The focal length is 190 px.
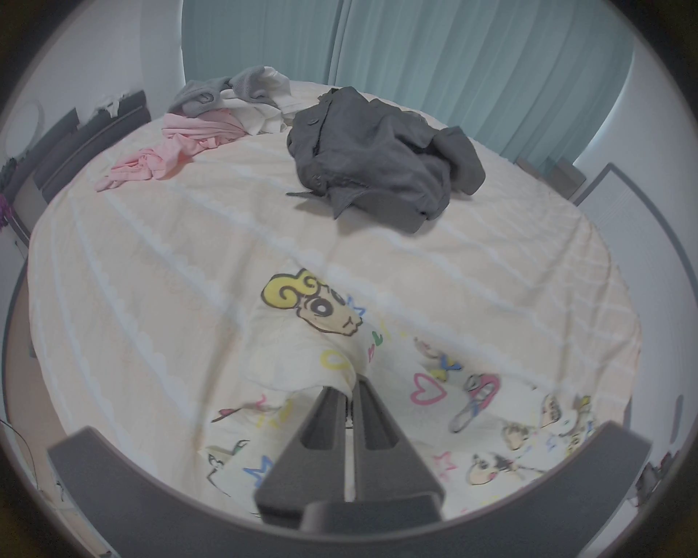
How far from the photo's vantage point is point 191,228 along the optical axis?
0.538 feet

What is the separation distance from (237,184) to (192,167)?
4.44 inches

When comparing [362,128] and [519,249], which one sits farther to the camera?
[519,249]

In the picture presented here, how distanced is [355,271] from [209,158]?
310 millimetres

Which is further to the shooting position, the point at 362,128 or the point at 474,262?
the point at 474,262

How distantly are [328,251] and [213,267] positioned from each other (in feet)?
0.36

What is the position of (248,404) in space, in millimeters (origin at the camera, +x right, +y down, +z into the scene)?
(-69, 86, 105)

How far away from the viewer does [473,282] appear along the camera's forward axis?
0.20 m

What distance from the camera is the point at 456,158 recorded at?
0.22 metres

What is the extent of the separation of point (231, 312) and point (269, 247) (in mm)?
70

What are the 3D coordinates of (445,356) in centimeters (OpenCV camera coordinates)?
(8.3, 6.7, 14.4)

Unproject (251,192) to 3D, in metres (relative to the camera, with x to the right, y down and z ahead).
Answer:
(-0.120, -0.107, 0.204)

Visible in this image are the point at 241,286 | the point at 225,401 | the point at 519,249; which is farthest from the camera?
the point at 519,249

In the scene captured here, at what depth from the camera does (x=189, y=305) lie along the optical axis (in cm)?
12.9

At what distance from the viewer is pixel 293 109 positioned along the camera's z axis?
0.31 metres

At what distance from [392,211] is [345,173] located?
59 mm

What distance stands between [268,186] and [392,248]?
172 millimetres

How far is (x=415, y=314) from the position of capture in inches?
6.42

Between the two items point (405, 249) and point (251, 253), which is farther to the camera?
point (405, 249)

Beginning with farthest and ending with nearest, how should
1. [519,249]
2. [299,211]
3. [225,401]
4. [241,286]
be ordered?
[519,249]
[299,211]
[241,286]
[225,401]

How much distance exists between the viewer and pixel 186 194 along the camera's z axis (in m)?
0.19

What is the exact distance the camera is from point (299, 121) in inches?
6.55

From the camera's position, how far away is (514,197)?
0.41m
